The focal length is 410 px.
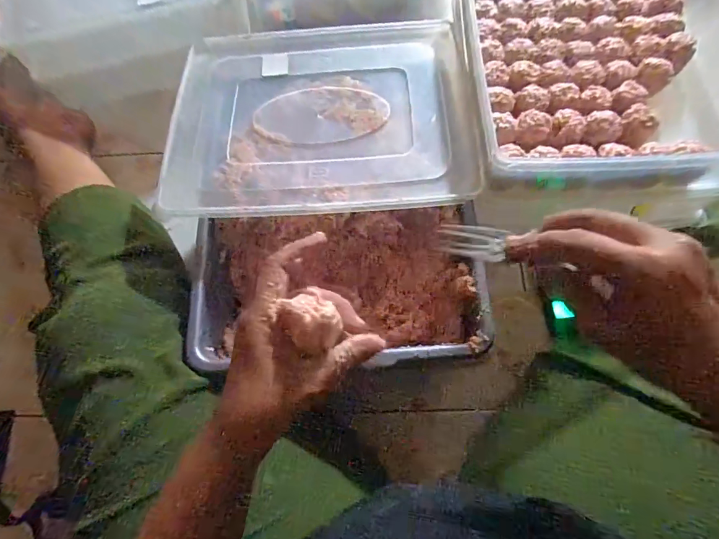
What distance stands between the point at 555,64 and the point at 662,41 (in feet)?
0.391

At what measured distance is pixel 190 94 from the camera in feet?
1.608

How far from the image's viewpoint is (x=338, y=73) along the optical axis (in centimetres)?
51.4

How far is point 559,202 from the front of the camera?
45.0cm

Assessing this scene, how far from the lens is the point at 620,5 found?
48.9cm

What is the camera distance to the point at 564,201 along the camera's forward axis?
0.445m

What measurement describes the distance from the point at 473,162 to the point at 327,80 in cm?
21.6

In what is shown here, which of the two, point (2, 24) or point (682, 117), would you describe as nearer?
point (682, 117)

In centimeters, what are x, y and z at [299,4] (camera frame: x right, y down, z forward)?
(-10.3, -45.5, 69.6)

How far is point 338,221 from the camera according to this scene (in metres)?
0.448

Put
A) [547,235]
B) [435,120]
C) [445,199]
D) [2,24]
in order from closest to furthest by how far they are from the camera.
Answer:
[547,235] < [445,199] < [435,120] < [2,24]

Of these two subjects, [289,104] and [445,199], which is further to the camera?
[289,104]

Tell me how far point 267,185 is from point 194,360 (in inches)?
7.99

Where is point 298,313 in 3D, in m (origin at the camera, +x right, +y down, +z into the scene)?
(-0.037, 0.027, 0.249)

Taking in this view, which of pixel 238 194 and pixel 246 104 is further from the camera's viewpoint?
pixel 246 104

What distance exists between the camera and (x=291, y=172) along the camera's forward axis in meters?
0.466

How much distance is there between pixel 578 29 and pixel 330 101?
0.996 feet

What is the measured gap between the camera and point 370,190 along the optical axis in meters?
0.443

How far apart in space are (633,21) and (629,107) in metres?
0.129

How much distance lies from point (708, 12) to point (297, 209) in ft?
1.674

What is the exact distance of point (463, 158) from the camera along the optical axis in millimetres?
445

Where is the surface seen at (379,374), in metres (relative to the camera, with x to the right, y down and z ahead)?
(0.019, 0.101, 0.389)

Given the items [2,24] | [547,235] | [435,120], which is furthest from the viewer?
[2,24]
